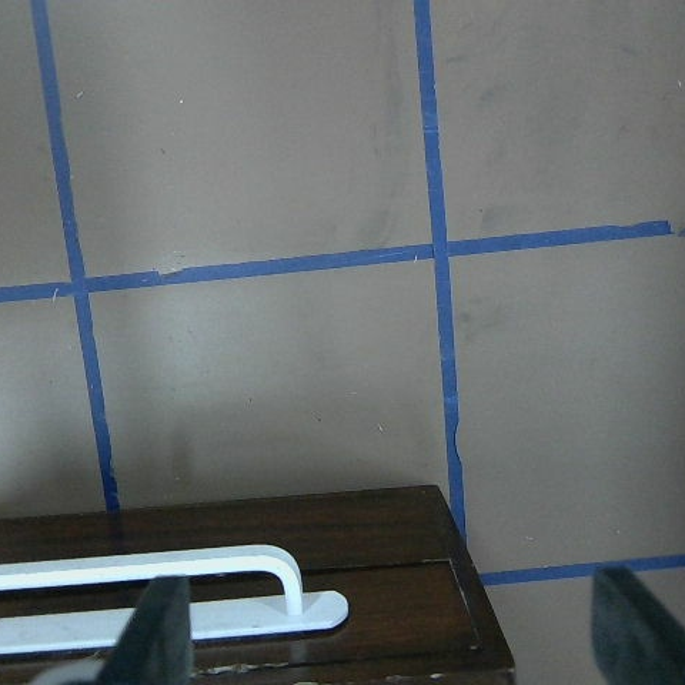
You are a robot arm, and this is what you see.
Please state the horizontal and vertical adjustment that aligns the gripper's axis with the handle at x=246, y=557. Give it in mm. left by 55mm; down by 55mm
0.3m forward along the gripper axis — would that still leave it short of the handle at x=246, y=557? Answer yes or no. no
